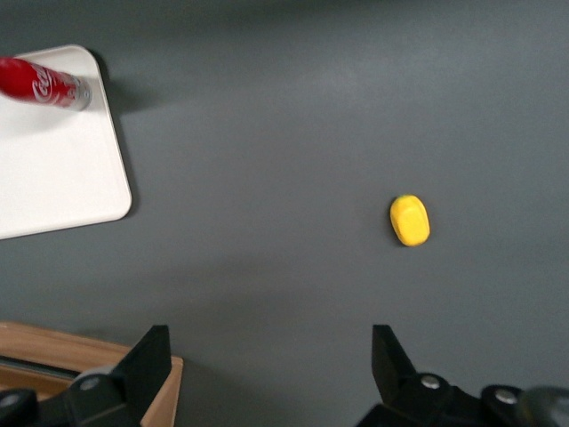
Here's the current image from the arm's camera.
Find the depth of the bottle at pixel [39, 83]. Around 16.2 in.
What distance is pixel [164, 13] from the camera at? Looks like 19.8 in.
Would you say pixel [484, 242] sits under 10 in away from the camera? No
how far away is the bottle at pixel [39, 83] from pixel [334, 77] Close to 15.3 in.
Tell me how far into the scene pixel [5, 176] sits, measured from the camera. 21.7 in.
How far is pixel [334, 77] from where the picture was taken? It's about 20.3 in away.
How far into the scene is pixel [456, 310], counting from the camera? 23.0 in from the camera.
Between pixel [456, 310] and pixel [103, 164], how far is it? Somewhere around 25.0 in.
